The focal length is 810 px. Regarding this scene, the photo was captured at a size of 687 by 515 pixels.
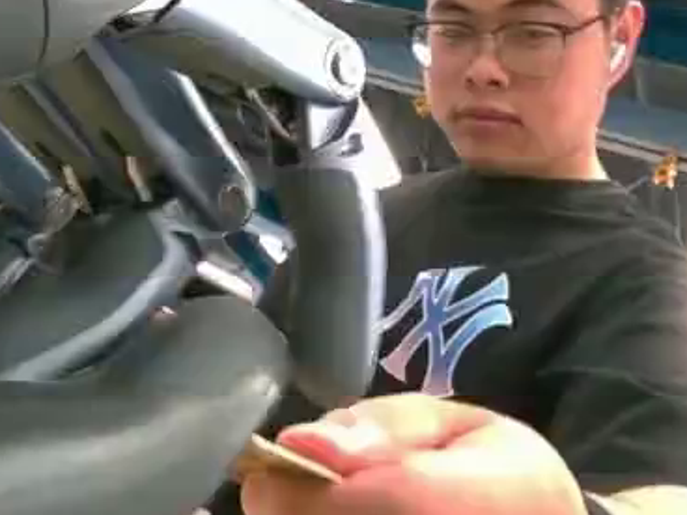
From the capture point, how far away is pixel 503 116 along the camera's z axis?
0.646 meters

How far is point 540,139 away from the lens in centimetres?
65.3

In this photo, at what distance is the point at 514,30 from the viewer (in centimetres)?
60.3

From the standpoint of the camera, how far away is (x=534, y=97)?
2.065 ft

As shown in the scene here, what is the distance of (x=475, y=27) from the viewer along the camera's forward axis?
0.610 metres

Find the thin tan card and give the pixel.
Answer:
(290,461)
